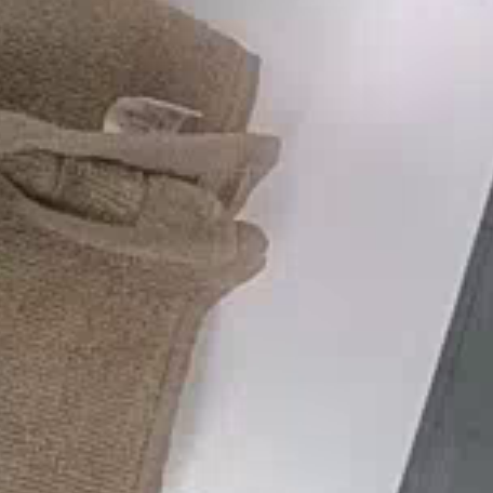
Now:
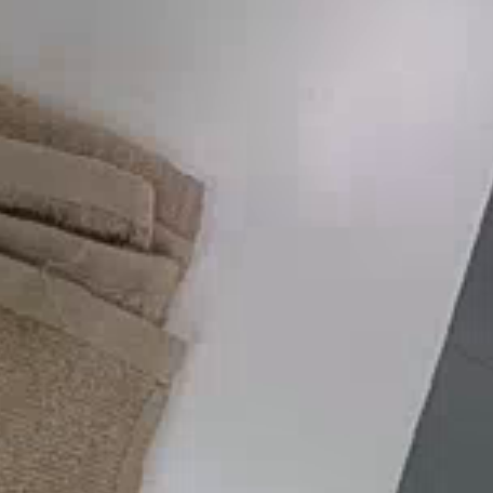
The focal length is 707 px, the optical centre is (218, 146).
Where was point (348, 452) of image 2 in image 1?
[405, 272]
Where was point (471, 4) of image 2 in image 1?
out of view
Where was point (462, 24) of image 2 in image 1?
out of view
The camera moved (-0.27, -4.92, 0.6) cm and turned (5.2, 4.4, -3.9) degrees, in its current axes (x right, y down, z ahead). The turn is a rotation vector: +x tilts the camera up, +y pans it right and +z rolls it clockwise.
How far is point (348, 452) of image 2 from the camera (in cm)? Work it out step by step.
In image 1: (405, 272)
Lens distortion: small
Without the rotation = (405, 272) rotated by (-5.2, -4.4, 3.9) degrees = (340, 347)
Parallax in y = 347 - 452 = -105 px
Pixels from centre = 347 - 146 = 201 px
Depth = (focal length × move down - pixels from centre × move ahead) / parallax = (707 × (-4.92) - 201 × 0.6) / (-105) = (-3478.44 - 120.6) / (-105) = -3599.04 / (-105) = 34.3 cm
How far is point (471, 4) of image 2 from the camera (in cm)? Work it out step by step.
In image 1: out of view, so can't triangulate
Depth by eye ≈ 41.5 cm
